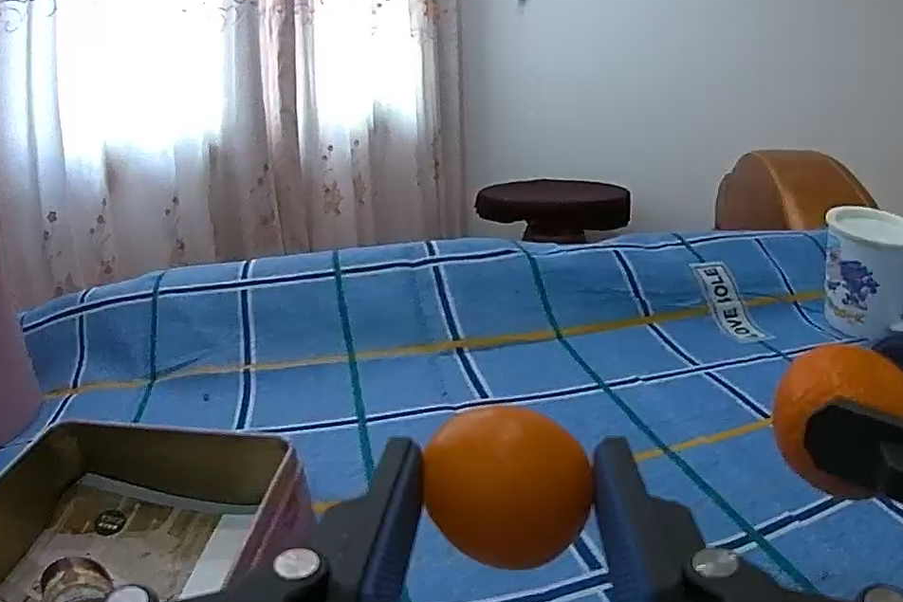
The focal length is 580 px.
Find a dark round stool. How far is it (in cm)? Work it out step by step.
Location: (558, 209)
Opposite edges: (475, 206), (629, 214)
Size in the image = √((629 - 475)² + (214 - 206)²) = 154 px
Real size ≈ 58.8 cm
Depth = focal length · real size / size in the image = 580 · 58.8 / 154 = 221.5 cm
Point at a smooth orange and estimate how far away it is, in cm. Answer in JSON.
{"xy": [505, 479], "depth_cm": 11.2}
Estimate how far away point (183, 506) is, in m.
0.247
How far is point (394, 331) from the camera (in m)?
0.427
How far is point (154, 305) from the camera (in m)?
0.403
